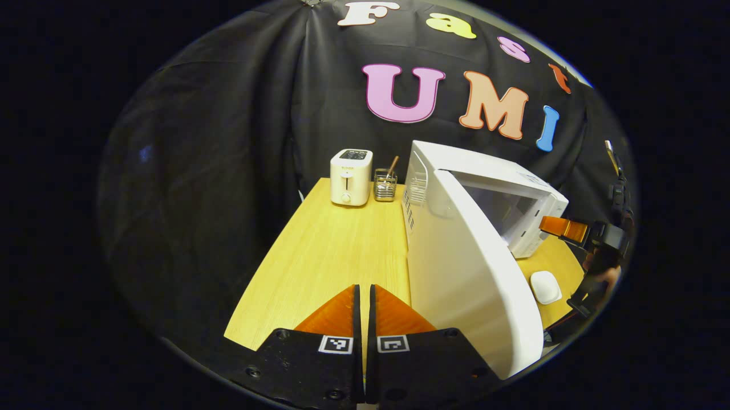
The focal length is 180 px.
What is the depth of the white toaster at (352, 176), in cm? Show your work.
True span ~ 12.5 cm
Edges: (330, 175), (370, 178)
Span in the image = sqrt((370 - 330)**2 + (178 - 175)**2) = 40 px
Distance from the camera = focal length * true span / span in the image = 180 * 12.5 / 40 = 56.2 cm
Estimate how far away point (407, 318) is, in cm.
8.8
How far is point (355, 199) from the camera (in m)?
0.58
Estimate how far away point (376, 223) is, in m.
0.54
